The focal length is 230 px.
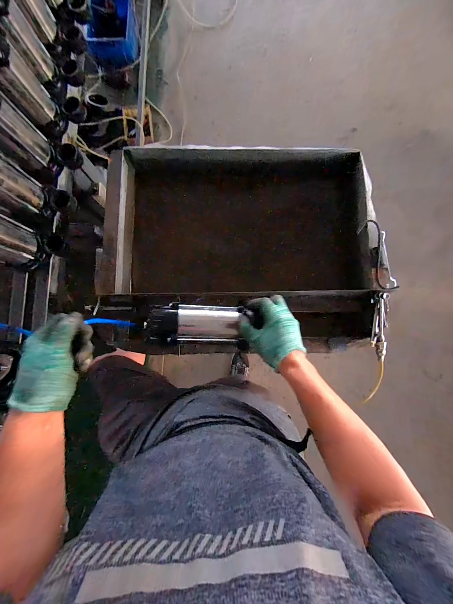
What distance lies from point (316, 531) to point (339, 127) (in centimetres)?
216.4

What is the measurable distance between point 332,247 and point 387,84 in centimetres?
149.4

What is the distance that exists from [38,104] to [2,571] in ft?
2.935

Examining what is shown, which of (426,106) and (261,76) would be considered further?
(261,76)

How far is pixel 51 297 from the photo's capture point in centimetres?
62.4

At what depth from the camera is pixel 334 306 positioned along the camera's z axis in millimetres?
597

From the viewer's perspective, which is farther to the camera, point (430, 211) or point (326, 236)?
point (430, 211)

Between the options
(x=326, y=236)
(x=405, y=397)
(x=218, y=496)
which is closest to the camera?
(x=218, y=496)

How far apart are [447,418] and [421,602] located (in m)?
1.626

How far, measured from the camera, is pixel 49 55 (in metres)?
0.621

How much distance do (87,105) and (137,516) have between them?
83.17 inches

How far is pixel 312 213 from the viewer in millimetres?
749

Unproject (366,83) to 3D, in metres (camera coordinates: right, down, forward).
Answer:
(0.892, -1.387, 1.444)

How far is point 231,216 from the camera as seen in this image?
799 mm

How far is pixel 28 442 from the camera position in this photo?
28.8cm

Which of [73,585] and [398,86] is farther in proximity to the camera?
[398,86]

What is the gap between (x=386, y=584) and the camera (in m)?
0.182

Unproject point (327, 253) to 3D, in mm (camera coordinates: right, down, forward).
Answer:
(328, -158, 738)

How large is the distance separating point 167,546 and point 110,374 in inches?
20.82

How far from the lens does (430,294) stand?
4.446 feet

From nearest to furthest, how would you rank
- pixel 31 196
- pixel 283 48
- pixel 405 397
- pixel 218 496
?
pixel 218 496 < pixel 31 196 < pixel 405 397 < pixel 283 48

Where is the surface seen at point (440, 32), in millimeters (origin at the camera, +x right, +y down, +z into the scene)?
(1116, -1403, 1183)

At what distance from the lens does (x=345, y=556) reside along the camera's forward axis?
19.0 cm
